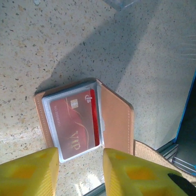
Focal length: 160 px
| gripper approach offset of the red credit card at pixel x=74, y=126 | 0.080 m |
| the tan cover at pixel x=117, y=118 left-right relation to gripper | right |
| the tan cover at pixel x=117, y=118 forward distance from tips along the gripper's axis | 0.056 m |
